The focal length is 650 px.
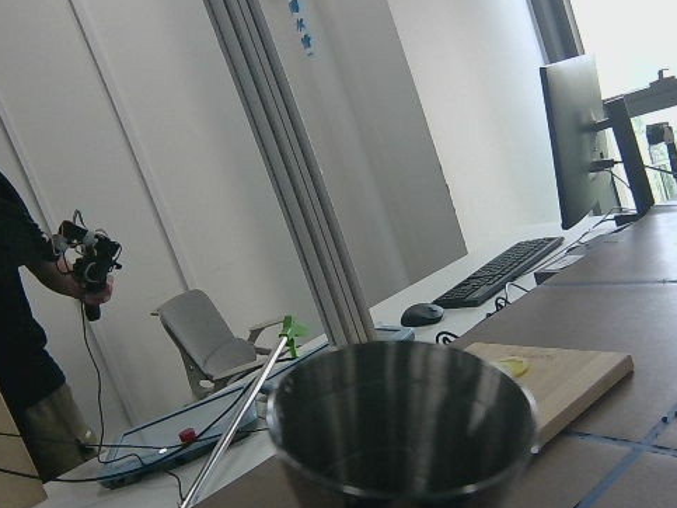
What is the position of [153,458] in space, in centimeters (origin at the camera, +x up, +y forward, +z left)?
(-36.0, 114.7, 32.7)

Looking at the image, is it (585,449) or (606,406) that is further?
(606,406)

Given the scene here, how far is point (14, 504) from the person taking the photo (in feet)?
3.860

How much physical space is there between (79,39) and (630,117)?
6.851ft

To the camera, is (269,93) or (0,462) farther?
(0,462)

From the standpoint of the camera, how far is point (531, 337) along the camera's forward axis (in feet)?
2.957

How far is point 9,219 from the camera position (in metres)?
1.212

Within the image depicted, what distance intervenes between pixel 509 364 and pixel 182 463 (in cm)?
64.3

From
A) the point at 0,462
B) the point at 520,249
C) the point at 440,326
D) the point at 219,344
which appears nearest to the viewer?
the point at 0,462

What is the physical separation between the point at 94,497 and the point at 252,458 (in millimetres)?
302

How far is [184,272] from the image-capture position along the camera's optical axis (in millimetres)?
2743

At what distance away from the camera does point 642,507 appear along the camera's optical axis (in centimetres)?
49.4

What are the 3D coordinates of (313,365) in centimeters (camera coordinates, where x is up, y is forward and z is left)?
(-3.3, 19.5, 0.8)

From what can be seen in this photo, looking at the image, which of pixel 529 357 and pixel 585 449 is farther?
pixel 529 357

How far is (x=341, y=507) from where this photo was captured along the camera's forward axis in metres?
0.161

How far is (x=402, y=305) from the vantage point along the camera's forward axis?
1675 mm

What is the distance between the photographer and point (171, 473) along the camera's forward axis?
1.108m

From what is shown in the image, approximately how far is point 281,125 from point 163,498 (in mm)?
631

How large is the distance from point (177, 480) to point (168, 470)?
0.055m

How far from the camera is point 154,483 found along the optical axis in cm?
110.5

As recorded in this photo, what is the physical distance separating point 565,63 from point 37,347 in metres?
1.358

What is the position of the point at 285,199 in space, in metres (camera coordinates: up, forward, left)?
(0.068, 0.823, 0.067)

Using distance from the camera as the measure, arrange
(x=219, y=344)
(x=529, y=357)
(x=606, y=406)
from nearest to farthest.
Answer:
(x=606, y=406), (x=529, y=357), (x=219, y=344)
